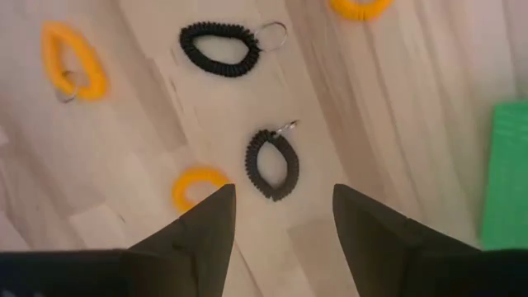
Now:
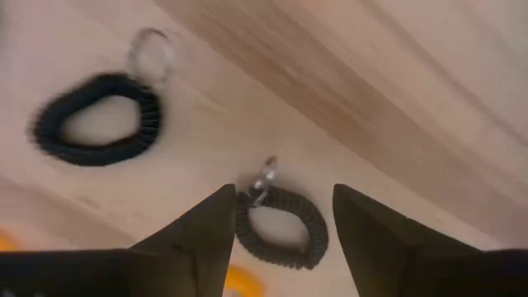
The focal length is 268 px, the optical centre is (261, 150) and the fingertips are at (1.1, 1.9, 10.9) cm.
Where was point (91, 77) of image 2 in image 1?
[233, 24]
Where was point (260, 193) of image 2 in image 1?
[275, 134]
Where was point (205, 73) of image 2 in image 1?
[291, 61]
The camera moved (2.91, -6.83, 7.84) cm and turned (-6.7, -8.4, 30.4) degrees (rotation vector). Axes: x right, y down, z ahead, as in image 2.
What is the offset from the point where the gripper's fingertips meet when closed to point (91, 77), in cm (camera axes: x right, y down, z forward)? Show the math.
In image 1: (233, 24)
Lens distortion: small
With the camera's turn undone = (233, 24) rotated by (6.7, 8.4, -30.4) degrees = (200, 11)
Parallax in x = 200 − 91 = 109 px
Pixels from centre = 200 − 261 = -61 px
Depth = (focal length × move right − pixels from centre × move ahead) / parallax = (268 × 2.91 − (-61) × 7.84) / 109 = (779.88 − (-478.24)) / 109 = 1258.12 / 109 = 11.5 cm
Right of the camera = (x − centre x) × depth / focal length = (91 − 261) × 11.5 / 268 = -7.3 cm
Down from the camera = (y − centre y) × depth / focal length = (77 − 150) × 11.5 / 268 = -3.1 cm
Offset = (right, down, depth) − fingertips = (-7.3, -3.1, 11.5) − (1.1, 1.9, 10.9) = (-8.4, -5.0, 0.6) cm
Between the fingers? no
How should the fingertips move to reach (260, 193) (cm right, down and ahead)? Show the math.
In image 1: (275, 134)
Lens distortion: small
With the camera's turn undone = (275, 134) rotated by (6.7, 8.4, -30.4) degrees = (295, 88)
Parallax in y = 88 − 193 = -105 px
Pixels from centre = 88 − 150 = -62 px
Depth = (focal length × move down − pixels from centre × move ahead) / parallax = (268 × (-6.83) − (-62) × 7.84) / (-105) = (-1830.44 − (-486.08)) / (-105) = -1344.36 / (-105) = 12.8 cm
Right of the camera = (x − centre x) × depth / focal length = (260 − 261) × 12.8 / 268 = 0.0 cm
Down from the camera = (y − centre y) × depth / focal length = (193 − 150) × 12.8 / 268 = 2.1 cm
Offset = (right, down, depth) − fingertips = (0.0, 2.1, 12.8) − (1.1, 1.9, 10.9) = (-1.1, 0.2, 1.9) cm
Between the fingers? no
